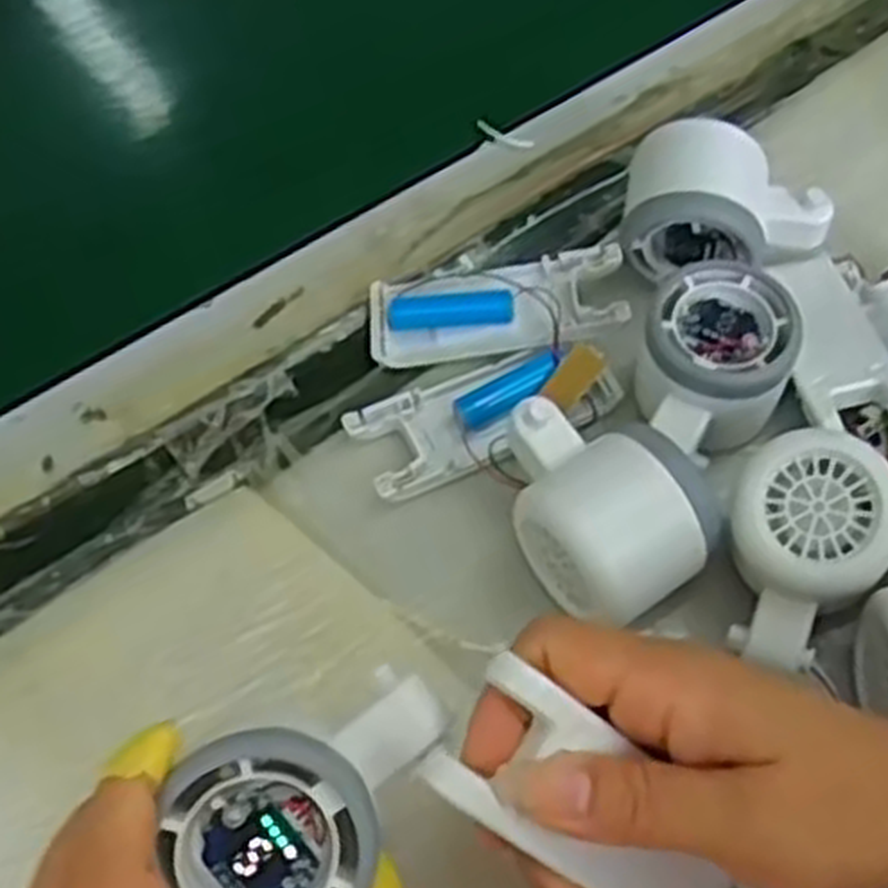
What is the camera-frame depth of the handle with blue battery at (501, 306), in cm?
47.6
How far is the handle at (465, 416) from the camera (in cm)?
44.9
